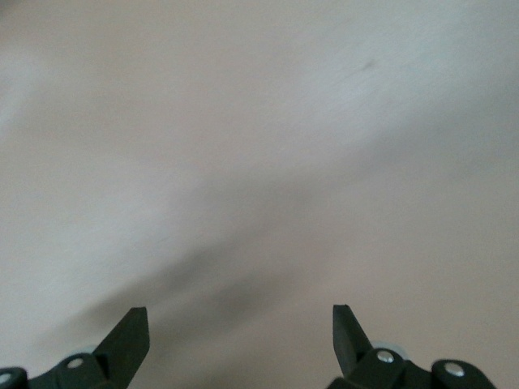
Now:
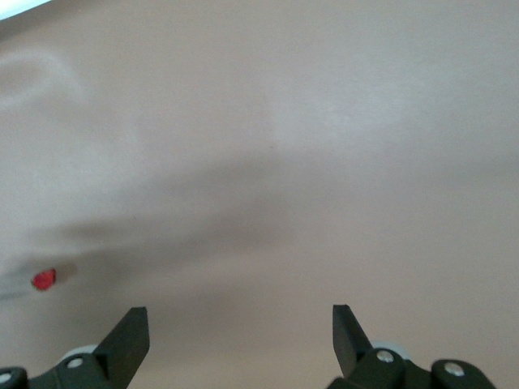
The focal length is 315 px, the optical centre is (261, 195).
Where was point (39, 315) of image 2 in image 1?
out of view
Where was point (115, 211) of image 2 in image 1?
[171, 241]
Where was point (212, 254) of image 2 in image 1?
[325, 259]
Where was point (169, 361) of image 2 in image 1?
out of view
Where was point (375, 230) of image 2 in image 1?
out of view
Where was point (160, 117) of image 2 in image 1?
[194, 86]
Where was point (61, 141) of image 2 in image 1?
[71, 170]
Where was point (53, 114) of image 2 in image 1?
[51, 136]
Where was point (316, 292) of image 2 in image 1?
[500, 265]
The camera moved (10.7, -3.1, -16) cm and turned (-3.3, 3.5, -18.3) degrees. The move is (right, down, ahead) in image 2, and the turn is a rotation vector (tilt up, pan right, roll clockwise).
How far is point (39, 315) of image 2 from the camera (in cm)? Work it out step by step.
In image 1: out of view, so can't triangulate
Depth by eye ≈ 56.1 cm
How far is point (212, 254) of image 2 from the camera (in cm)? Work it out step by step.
In image 1: (325, 259)
Lens distortion: small
With the camera's turn undone = (325, 259) rotated by (3.3, -3.5, 18.3) degrees = (285, 254)
Disparity in x = 285 - 212 = 73 px
Pixels from centre = 285 - 261 = 24 px
Depth = (focal length · move right - pixels from centre · move ahead) / disparity = (315 · 10.7 - 24 · (-16)) / 73 = (3370.5 - (-384)) / 73 = 3754.5 / 73 = 51.4 cm
